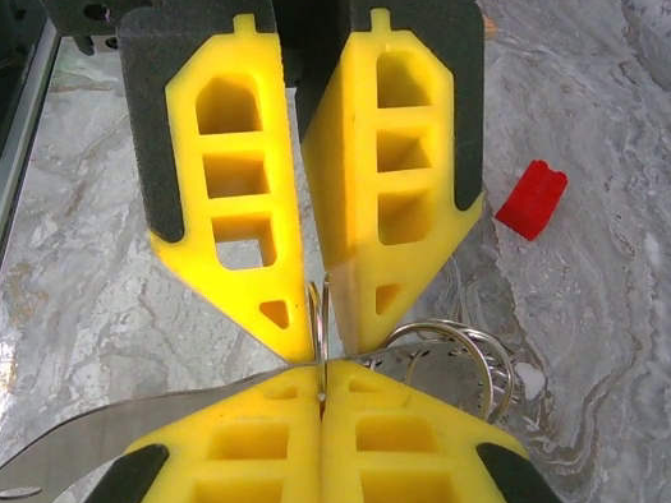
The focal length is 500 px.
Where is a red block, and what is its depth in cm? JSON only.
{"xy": [528, 207], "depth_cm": 35.6}
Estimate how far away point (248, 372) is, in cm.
25.8
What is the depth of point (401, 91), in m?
0.097
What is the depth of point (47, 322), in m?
0.252
